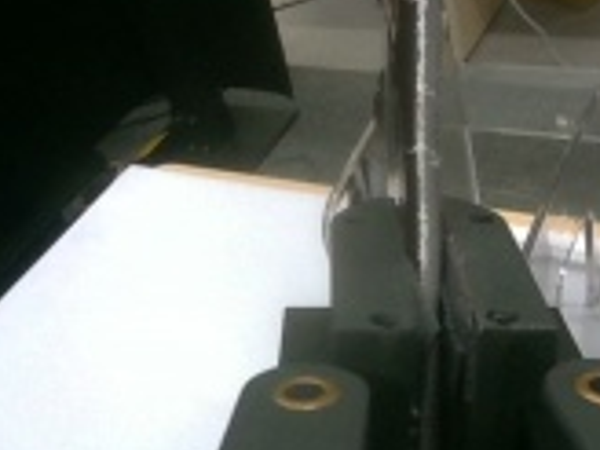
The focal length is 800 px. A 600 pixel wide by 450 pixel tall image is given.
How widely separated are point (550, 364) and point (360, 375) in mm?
18

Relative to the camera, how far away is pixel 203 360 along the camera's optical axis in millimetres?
473

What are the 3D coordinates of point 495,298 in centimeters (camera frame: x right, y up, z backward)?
(2.0, -0.7, -8.1)

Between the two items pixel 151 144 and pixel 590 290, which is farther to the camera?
pixel 151 144

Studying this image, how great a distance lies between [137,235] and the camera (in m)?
0.577

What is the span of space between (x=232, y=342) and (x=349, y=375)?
410mm

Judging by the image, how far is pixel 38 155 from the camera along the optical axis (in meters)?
1.601

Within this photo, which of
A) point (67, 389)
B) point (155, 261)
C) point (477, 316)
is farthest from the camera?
point (155, 261)

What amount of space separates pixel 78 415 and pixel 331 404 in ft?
1.408

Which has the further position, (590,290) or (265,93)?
(265,93)

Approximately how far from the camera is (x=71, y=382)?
48.8 centimetres

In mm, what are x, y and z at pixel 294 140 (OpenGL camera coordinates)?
(-10, 187, -1770)

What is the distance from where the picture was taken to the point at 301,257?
513mm

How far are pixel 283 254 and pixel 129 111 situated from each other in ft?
4.455

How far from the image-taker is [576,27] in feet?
5.998

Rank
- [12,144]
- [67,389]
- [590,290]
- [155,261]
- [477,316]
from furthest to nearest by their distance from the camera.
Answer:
[12,144]
[155,261]
[67,389]
[590,290]
[477,316]

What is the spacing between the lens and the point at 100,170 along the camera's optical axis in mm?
1753

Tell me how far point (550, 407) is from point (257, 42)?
1580 mm

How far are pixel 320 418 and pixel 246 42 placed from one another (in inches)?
62.53

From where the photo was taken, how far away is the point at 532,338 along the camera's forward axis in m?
0.075

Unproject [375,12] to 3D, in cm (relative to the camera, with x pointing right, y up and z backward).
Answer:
(20.3, 56.8, -211.3)

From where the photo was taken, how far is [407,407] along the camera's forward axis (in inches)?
3.08

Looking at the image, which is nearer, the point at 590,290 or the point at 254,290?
the point at 590,290
